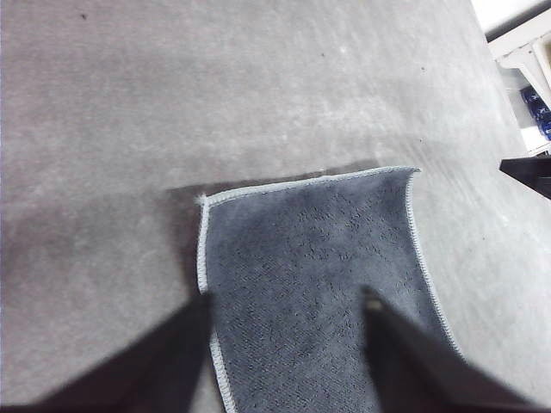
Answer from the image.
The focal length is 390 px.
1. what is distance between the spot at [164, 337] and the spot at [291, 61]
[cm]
Estimated: 31.2 cm.
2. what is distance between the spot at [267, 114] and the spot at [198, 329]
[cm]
Estimated: 23.8 cm.
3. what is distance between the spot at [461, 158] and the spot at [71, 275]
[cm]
Estimated: 52.5 cm.
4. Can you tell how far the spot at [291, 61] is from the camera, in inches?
Depth: 14.0 in.
